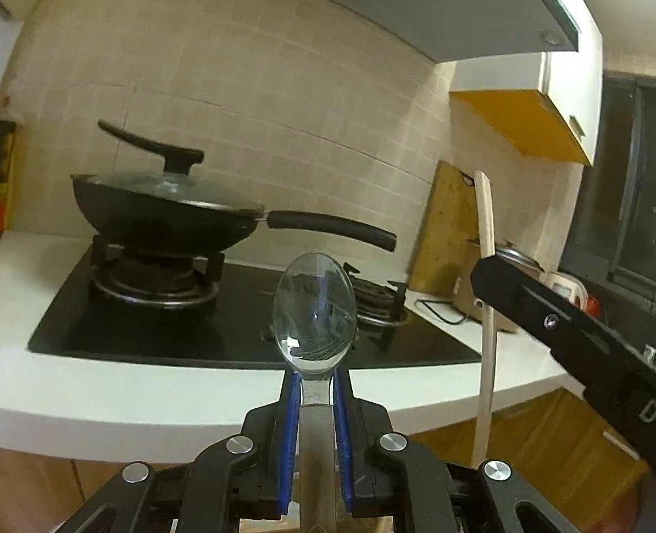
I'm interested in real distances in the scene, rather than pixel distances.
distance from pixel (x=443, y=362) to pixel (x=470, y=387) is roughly 0.076m
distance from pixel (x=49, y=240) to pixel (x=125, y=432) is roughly 0.584m
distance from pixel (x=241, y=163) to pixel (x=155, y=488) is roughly 0.810m
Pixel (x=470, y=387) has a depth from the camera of 0.476m.
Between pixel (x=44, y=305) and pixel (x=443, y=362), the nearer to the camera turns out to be pixel (x=44, y=305).
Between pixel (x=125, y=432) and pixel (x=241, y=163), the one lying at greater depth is pixel (x=241, y=163).
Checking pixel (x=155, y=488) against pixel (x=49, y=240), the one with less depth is pixel (x=155, y=488).
